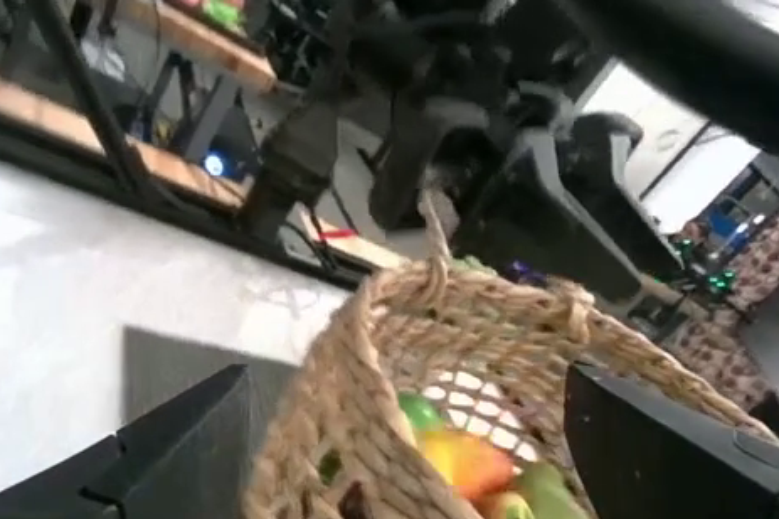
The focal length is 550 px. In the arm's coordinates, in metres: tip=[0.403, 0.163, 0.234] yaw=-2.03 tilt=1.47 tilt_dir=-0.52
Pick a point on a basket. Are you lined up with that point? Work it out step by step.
Basket: at (470, 337)
Spot straight below the gripper: below the image
Offset right in the image ≈ 0.153 m
Offset up in the image ≈ 0.306 m
Image right, in the arm's axes = (cos(yaw), sin(yaw)) = (cos(-2.03), sin(-2.03)) = (-0.443, -0.896)
Image up, in the arm's axes = (-sin(yaw), cos(yaw)) = (0.896, -0.443)
Move = offset right · image right + offset up · image up = 0.153 · (-0.443, -0.896) + 0.306 · (0.896, -0.443) = (0.206, -0.273) m
New position = tip + move = (0.403, 0.163) + (0.206, -0.273) = (0.609, -0.110) m
Length of the move = √(0.206² + (-0.273)²) = 0.342 m
Lined up (within 0.02 m)? 0.342 ≥ 0.02, so no
